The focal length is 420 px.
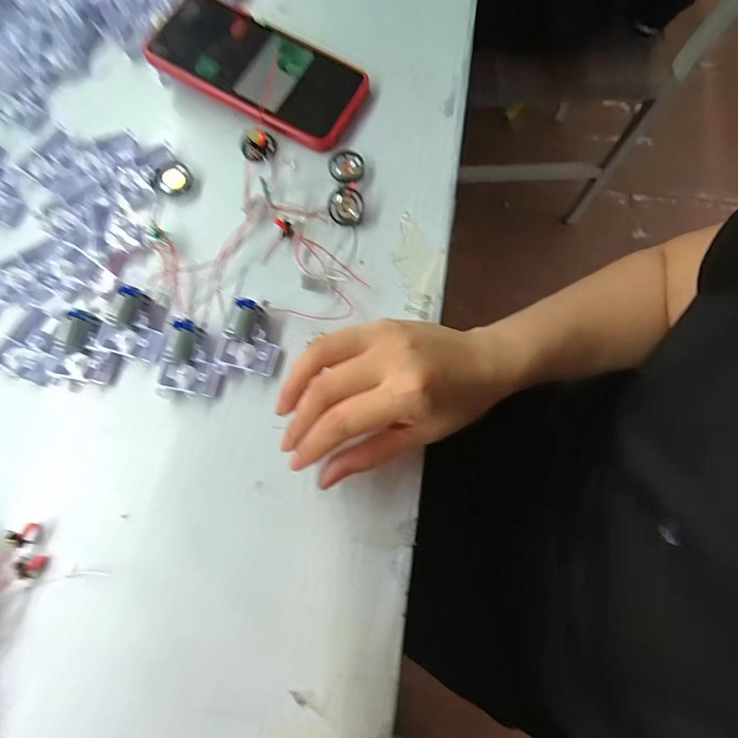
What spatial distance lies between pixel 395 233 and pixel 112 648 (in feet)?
1.033

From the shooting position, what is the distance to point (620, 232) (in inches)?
45.15

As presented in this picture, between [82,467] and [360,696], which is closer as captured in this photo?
[360,696]

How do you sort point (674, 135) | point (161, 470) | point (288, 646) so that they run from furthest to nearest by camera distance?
point (674, 135)
point (161, 470)
point (288, 646)

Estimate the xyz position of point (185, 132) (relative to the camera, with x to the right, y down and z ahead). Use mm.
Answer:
(-145, -188, 330)

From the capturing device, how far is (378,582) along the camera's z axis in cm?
24.8

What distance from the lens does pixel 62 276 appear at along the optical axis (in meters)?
0.293

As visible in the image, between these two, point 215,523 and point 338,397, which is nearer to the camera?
point 338,397

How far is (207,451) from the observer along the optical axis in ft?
0.890

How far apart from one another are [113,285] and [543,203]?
3.460 ft

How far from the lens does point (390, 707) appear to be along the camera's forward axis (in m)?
0.232

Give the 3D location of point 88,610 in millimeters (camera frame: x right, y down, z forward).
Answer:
(-166, 143, 247)

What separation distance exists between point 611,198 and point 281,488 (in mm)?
1167

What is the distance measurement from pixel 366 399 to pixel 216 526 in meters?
0.134

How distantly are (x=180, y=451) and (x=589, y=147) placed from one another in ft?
4.437

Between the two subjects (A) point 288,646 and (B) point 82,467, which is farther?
(B) point 82,467

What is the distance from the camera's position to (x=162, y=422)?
0.276 m

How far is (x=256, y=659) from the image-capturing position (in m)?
0.241

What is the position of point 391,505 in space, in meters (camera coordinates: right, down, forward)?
(0.014, 0.084, 0.259)

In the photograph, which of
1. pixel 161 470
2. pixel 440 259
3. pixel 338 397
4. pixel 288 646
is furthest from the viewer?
pixel 440 259

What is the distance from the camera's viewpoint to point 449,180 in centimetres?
31.2

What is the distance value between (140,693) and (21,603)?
9.3cm

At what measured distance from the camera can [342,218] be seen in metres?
0.304
